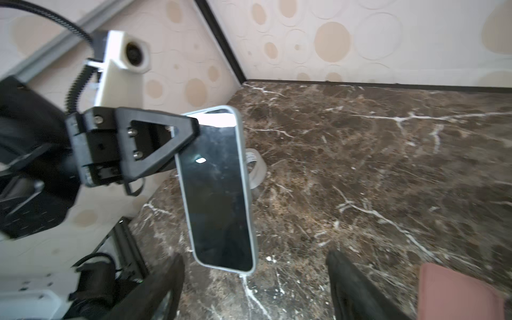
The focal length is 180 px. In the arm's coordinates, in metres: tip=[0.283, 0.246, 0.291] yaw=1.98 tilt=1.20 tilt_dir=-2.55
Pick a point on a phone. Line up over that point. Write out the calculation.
Phone: pixel (210, 162)
Where the gripper would land: (328, 302)
Gap right in the picture ≈ -0.049 m
Gap up in the picture ≈ 0.081 m
Picture right, in the arm's axes = (cos(yaw), sin(yaw)) = (cos(1.98), sin(1.98)) = (-0.398, 0.917)
Picture up, in the arm's axes = (-sin(yaw), cos(yaw)) = (-0.917, -0.398)
Move = gap right * picture right + gap up * picture up = -0.049 * (-0.398, 0.917) + 0.081 * (-0.917, -0.398) = (-0.055, -0.077) m
Goal = tip + move = (0.283, 0.246) + (-0.055, -0.077) = (0.228, 0.169) m
Length of the move = sqrt((-0.055)^2 + (-0.077)^2) = 0.095 m
Lined up already (within 0.02 m)? 0.095 >= 0.02, so no
